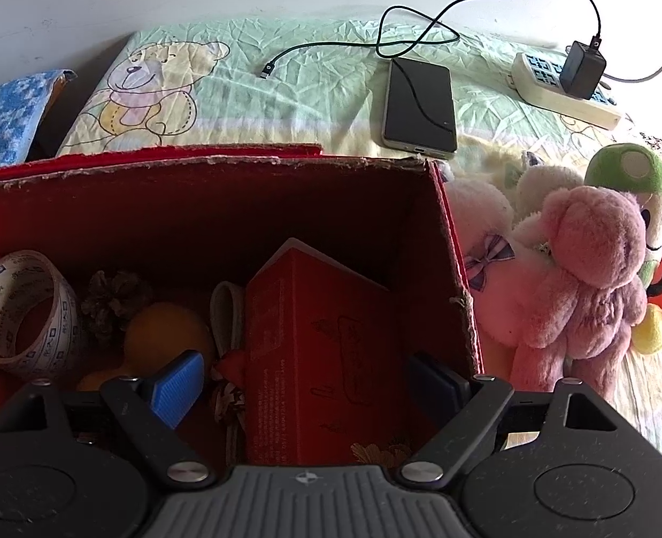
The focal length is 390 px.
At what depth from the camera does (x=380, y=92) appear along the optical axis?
40.6 centimetres

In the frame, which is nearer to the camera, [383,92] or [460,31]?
[383,92]

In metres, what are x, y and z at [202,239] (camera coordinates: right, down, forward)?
(-0.070, -0.016, 0.212)

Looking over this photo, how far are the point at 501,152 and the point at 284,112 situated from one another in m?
0.23

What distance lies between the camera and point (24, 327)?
9.34 inches

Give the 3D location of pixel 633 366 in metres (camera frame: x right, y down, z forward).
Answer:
(0.264, 0.086, 0.266)

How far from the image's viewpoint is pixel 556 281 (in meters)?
0.21

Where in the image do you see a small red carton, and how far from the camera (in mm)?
[323, 339], 184 mm

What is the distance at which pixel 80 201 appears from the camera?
0.581 ft

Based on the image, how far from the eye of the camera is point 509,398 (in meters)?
0.09

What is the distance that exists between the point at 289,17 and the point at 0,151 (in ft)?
1.44

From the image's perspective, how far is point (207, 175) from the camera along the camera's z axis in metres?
0.17

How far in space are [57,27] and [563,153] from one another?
0.75m

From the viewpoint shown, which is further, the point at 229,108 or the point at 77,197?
the point at 229,108

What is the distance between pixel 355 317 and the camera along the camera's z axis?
0.21 meters

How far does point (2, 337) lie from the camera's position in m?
0.21

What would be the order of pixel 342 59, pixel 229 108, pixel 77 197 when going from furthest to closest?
pixel 342 59 > pixel 229 108 > pixel 77 197

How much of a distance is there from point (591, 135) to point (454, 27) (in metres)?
0.27
